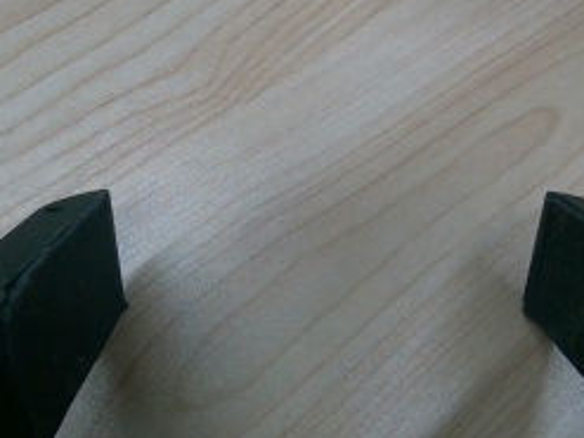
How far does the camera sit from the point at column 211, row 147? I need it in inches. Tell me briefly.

Roughly 4.6 in.

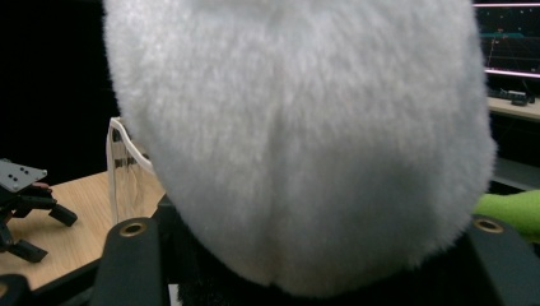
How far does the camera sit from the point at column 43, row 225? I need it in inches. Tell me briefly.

Roughly 18.5 in.

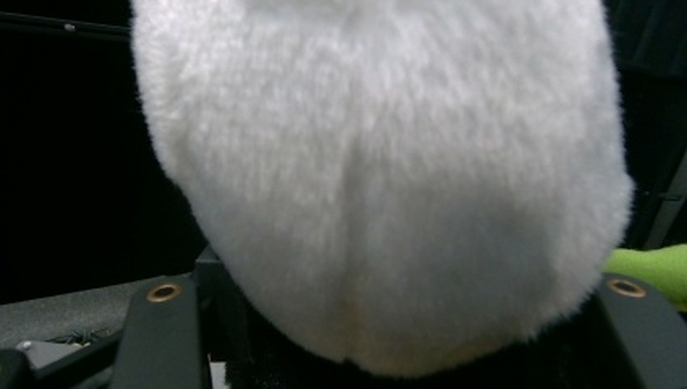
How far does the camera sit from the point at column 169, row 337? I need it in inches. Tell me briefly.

Roughly 2.4 in.

